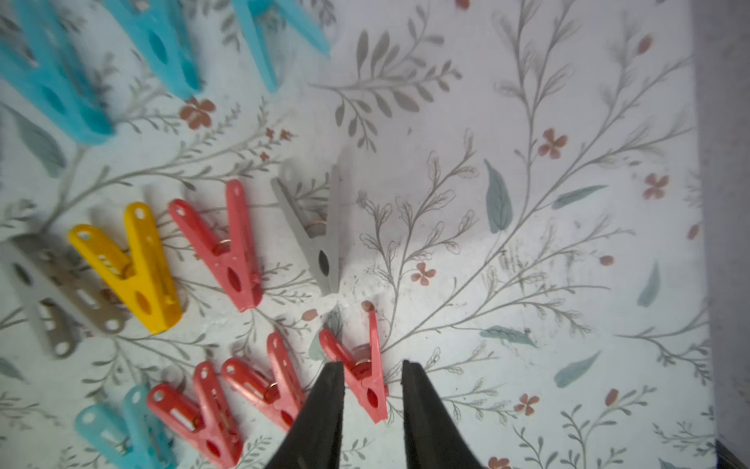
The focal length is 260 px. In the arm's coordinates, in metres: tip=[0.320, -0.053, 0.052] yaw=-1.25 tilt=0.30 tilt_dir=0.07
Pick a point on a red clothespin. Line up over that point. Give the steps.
Red clothespin: pixel (366, 382)
Where the gripper would land: (367, 318)
Gap right in the image ~ -0.001 m
Gap up in the image ~ -0.029 m
Image right, in the arm's axes = (cos(yaw), sin(yaw)) = (cos(-1.25), sin(-1.25)) = (0.315, -0.949)
Image up, in the arm's axes = (-sin(yaw), cos(yaw)) = (0.949, 0.315)
Move = gap right * image right + gap up * image up = -0.001 * (0.315, -0.949) + (-0.029) * (0.949, 0.315) = (-0.028, -0.008) m
New position = tip + move = (0.320, -0.053) + (-0.028, -0.008) = (0.292, -0.061) m
Distance to move = sqrt((-0.028)**2 + (-0.008)**2) = 0.029 m
Lined up already (within 0.02 m)? 0.029 >= 0.02, so no
